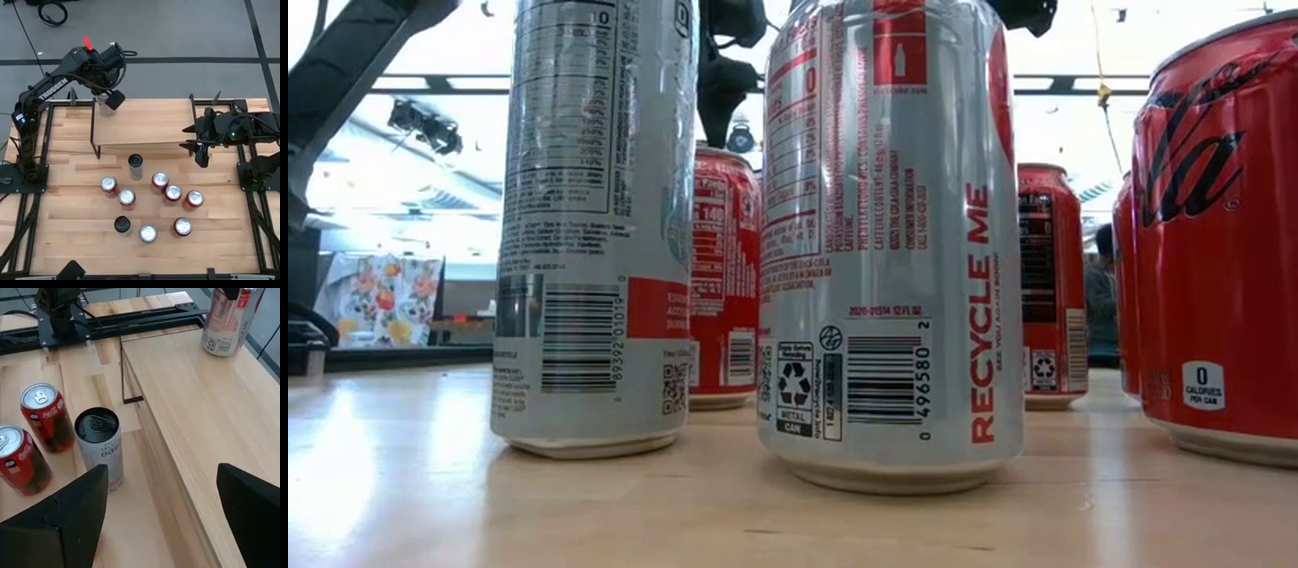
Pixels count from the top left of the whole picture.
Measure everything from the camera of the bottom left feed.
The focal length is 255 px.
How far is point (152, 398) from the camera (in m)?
0.352
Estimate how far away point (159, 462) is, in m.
0.457
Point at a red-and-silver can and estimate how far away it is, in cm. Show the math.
Pixel: (228, 323)
Edge pixels: (208, 313), (250, 325)
Span in the image = sqrt((250 - 208)**2 + (325 - 313)**2) = 44 px
True span ~ 6.2 cm
Distance = focal length * true span / span in the image = 255 * 6.2 / 44 = 35.9 cm
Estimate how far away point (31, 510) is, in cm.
6.5
